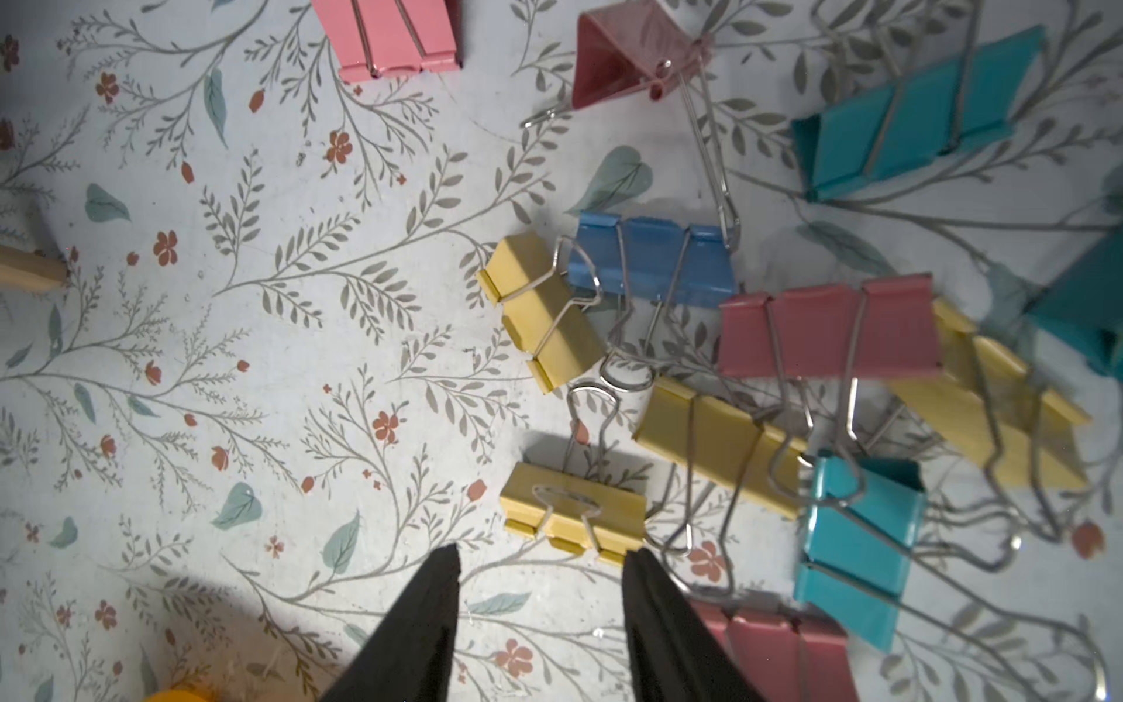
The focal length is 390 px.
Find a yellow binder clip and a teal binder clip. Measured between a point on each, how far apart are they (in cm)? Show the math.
Yellow binder clip: at (520, 281), depth ≈ 13.8 cm
Teal binder clip: at (941, 110), depth ≈ 10.8 cm
Offset across the image ≈ 12.4 cm
Depth offset = 13.8 - 10.8 = 3.0 cm
Distance = sqrt(offset across the image^2 + depth offset^2) = sqrt(12.4^2 + 3.0^2) = 12.8 cm
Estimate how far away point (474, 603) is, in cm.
16.8
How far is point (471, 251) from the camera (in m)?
0.157
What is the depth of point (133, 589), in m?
0.217
